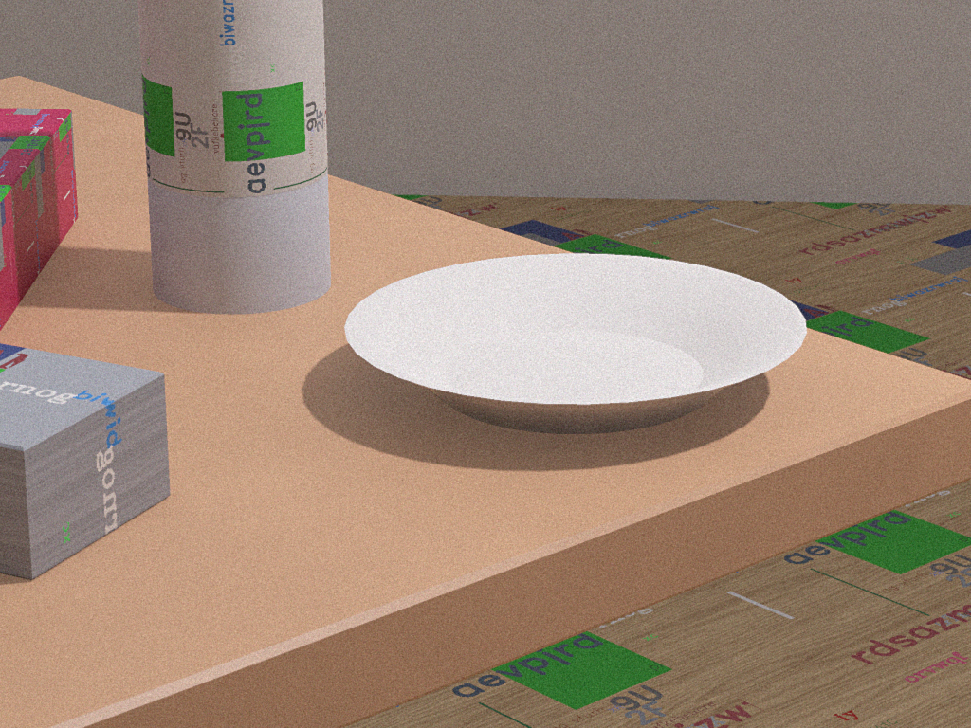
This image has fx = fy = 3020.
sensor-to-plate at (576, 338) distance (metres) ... 0.95
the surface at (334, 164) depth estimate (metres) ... 3.78
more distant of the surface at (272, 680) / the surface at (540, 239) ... surface at (540, 239)
